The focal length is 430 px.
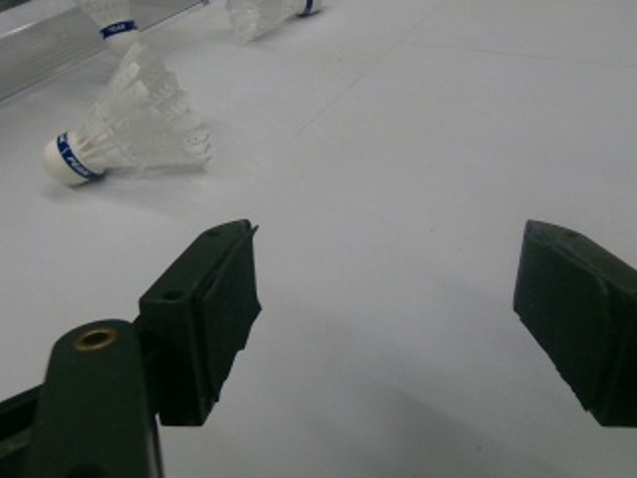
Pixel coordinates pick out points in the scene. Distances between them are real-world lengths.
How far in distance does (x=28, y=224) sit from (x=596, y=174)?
0.883ft

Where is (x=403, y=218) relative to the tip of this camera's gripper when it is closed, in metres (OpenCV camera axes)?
(0.019, -0.015, 0.071)

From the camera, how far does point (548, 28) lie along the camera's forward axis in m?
0.294

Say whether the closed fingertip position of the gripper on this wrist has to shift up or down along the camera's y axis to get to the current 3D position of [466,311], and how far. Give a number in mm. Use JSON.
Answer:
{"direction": "down", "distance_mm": 18}

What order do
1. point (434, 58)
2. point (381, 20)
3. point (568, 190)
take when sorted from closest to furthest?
1. point (568, 190)
2. point (434, 58)
3. point (381, 20)

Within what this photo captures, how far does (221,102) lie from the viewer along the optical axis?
286mm

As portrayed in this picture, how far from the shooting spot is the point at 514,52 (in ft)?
0.902

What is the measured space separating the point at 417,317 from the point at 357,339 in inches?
0.86

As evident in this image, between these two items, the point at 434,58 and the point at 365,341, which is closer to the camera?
the point at 365,341

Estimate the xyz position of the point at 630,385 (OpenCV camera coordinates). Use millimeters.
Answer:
(51, 24, 67)

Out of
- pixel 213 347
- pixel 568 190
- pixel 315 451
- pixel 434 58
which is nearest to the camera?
pixel 213 347

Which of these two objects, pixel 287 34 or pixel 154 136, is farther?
pixel 287 34

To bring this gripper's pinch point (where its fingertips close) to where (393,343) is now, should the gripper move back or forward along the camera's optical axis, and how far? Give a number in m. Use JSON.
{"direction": "forward", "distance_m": 0.030}

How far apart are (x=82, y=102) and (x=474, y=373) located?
318 mm

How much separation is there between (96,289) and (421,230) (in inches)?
5.30

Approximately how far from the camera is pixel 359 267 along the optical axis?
0.166m

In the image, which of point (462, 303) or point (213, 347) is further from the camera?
point (462, 303)

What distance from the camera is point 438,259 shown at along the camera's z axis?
0.162 m

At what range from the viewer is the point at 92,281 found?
18.6cm

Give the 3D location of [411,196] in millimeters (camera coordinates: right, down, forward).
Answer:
(42, -19, 190)

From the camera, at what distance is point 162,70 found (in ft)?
0.724

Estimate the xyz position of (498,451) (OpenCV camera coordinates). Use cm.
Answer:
(4.8, 5.7, 11.2)

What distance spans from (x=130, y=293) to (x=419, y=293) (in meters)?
0.113

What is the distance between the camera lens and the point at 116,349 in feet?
0.213

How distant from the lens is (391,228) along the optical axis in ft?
0.586

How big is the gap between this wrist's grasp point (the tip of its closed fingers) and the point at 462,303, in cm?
5.1

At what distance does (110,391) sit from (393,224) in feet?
0.455
